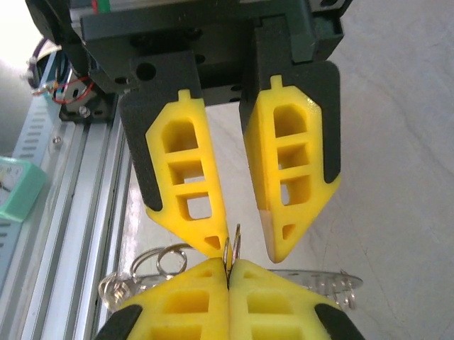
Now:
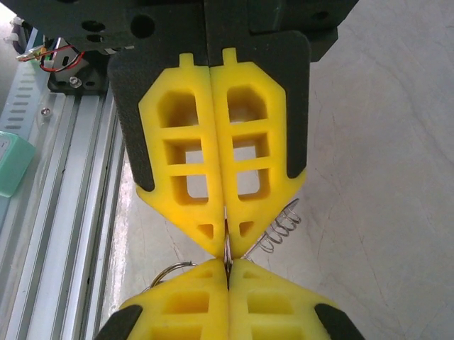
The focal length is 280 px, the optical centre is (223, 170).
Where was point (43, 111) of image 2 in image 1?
[55, 140]
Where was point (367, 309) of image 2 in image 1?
[375, 322]
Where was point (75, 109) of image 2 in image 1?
[84, 136]
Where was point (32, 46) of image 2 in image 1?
[46, 81]
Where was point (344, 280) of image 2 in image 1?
[350, 293]
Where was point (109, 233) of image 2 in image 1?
[116, 253]
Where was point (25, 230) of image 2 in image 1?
[36, 253]
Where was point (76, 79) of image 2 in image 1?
[85, 109]
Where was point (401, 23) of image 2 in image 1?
[389, 44]
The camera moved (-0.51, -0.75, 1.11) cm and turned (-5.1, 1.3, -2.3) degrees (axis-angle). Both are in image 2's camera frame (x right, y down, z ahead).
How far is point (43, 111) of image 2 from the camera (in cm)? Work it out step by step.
In image 1: (55, 140)
Lens distortion: small
With the camera's turn undone = (55, 140) rotated by (5.1, -1.3, 2.3) degrees = (46, 107)
Disparity in y = 107 - 111 = -4 px, too small to triangulate
Estimated depth ≈ 32.4 cm
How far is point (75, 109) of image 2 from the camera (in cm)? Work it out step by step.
In image 1: (84, 136)
Lens distortion: small
With the camera's turn undone = (84, 136) rotated by (5.1, -1.3, 2.3) degrees = (76, 104)
Disparity in y = 104 - 109 = -5 px, too small to triangulate
Estimated depth ≈ 33.4 cm
